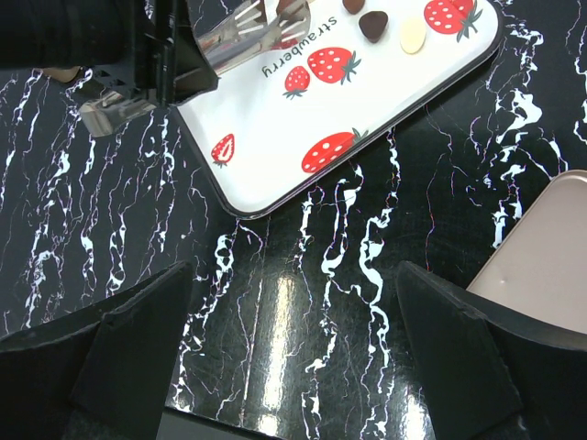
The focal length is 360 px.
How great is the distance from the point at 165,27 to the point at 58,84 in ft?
1.445

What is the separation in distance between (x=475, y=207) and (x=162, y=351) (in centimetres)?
31.7

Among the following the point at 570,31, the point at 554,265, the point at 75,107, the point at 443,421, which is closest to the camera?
the point at 443,421

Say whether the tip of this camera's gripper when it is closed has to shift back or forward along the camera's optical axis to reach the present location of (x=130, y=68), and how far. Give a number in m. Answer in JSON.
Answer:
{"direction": "forward", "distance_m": 0.116}

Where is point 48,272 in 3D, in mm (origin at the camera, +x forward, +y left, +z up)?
(506, 355, -69)

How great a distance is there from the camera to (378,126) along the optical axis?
38.1cm

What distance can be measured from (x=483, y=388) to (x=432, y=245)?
0.932 ft

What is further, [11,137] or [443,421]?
[11,137]

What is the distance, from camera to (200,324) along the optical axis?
414 millimetres

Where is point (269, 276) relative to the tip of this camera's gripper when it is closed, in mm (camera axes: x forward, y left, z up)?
(249, 29, -39)

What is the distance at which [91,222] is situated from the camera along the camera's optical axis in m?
0.498

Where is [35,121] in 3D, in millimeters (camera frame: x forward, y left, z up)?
(579, 427, 167)

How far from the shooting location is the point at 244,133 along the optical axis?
43.9 centimetres

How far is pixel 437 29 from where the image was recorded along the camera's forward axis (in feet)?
1.261

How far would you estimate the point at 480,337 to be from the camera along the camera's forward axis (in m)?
0.081

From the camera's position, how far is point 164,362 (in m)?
0.119

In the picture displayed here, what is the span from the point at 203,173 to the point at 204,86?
140mm

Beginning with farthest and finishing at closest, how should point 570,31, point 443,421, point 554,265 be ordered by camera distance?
point 570,31, point 554,265, point 443,421

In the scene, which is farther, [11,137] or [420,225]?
[11,137]

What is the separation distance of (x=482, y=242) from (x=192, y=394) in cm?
34.7

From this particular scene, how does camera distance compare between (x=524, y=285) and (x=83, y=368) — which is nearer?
(x=83, y=368)

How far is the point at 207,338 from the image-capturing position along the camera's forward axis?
408mm

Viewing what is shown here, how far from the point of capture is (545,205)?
0.320 m

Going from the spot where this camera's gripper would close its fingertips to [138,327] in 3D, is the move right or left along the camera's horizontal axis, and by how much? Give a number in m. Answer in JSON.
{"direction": "left", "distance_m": 0.043}

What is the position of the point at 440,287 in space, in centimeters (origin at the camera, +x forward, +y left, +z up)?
(10.9, -4.4, -1.9)

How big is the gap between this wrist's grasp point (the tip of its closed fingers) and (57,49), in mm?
213
